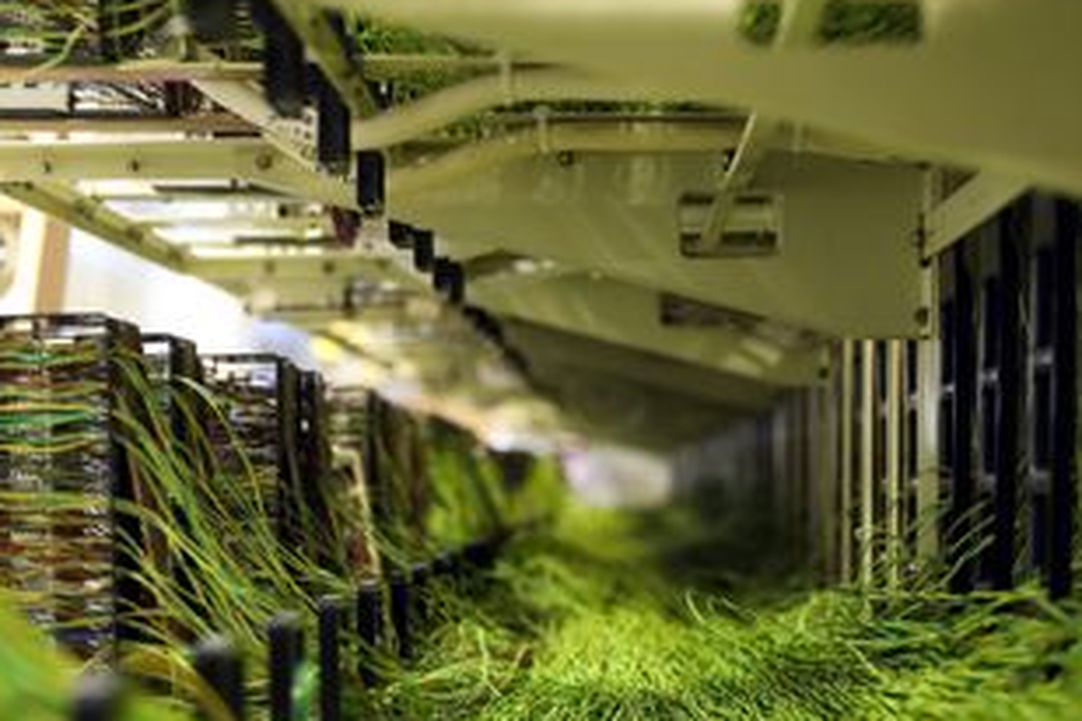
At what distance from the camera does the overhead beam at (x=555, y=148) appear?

around 2.12 metres

